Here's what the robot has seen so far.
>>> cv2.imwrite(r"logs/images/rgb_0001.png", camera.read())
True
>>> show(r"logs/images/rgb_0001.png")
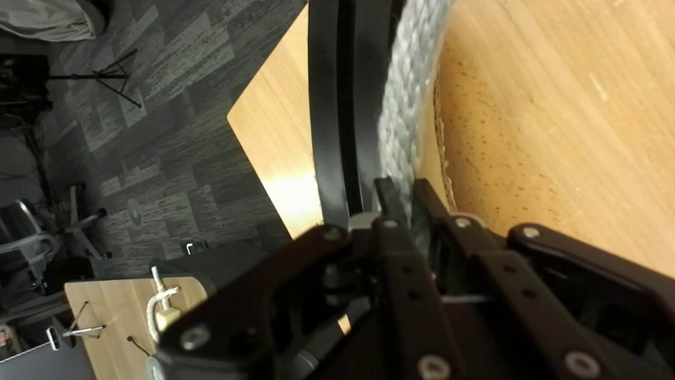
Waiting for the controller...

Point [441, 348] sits 70 millimetres from the camera.
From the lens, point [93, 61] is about 2681 millimetres away.
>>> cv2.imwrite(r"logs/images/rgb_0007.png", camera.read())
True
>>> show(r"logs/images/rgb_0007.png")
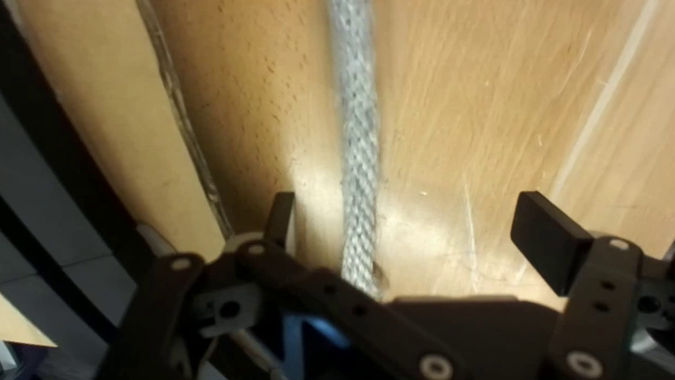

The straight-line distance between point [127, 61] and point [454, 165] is 152 millimetres.
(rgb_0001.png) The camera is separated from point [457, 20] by 267 millimetres.
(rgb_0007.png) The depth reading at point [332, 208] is 224 millimetres.
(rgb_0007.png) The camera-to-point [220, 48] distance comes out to 185 millimetres.
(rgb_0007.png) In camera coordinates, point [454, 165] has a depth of 204 millimetres.
